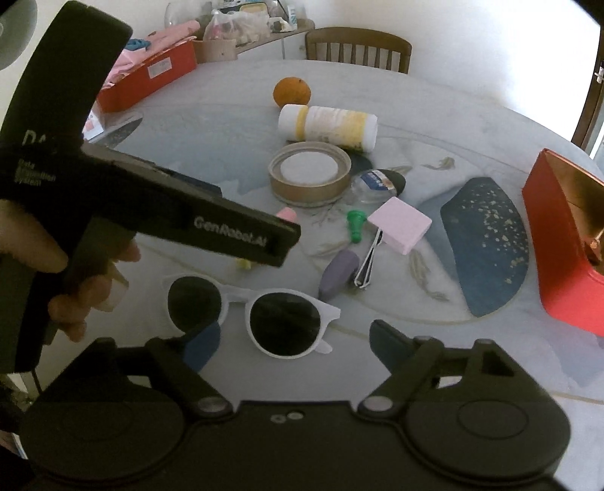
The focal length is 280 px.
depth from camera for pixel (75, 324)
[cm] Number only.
11.5
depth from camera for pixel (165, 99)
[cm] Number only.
48.7
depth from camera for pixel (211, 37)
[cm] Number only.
62.5
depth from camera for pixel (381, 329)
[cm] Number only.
11.1
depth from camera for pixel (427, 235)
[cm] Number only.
21.7
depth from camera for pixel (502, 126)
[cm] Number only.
35.0
